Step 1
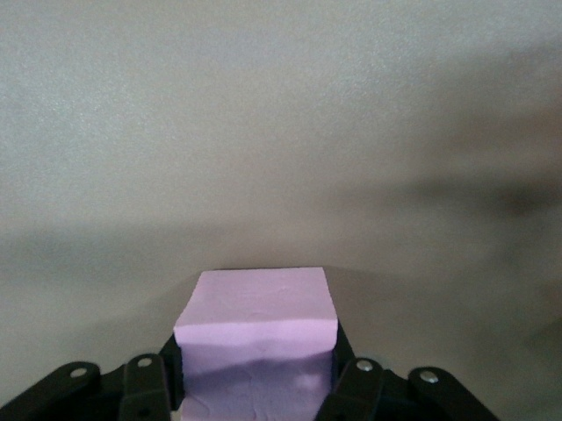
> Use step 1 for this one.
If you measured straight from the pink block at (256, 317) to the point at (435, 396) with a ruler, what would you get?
About 6.4 cm
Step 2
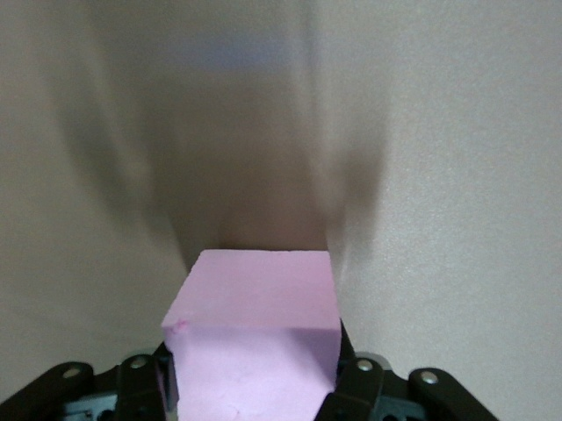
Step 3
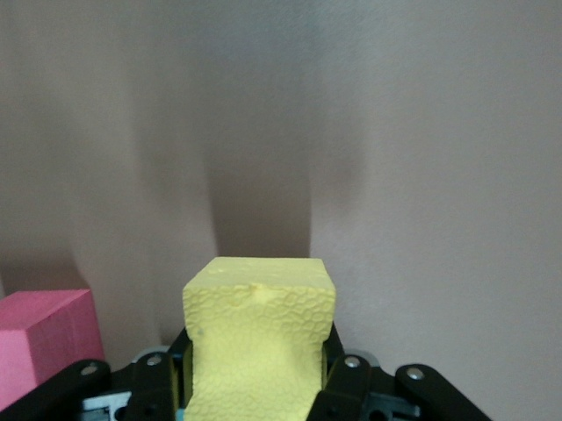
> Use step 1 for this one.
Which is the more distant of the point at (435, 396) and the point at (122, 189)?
The point at (122, 189)
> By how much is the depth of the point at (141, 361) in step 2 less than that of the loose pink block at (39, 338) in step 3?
8.8 cm
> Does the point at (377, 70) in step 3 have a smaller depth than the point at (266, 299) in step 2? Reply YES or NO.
NO
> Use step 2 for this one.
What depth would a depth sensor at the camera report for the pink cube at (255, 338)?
About 11.6 cm
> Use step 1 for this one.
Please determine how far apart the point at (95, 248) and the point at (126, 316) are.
About 4.0 cm
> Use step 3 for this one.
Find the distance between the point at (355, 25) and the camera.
About 20.4 cm
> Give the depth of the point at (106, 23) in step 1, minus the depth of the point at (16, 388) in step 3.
-3.8 cm
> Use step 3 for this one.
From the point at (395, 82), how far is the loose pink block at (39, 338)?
About 26.5 cm
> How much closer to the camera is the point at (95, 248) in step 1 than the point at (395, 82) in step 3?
3.0 cm
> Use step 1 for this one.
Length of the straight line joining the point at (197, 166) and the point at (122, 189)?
About 4.0 cm
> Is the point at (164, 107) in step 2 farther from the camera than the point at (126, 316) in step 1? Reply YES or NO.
NO
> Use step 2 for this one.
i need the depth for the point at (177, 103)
About 14.6 cm
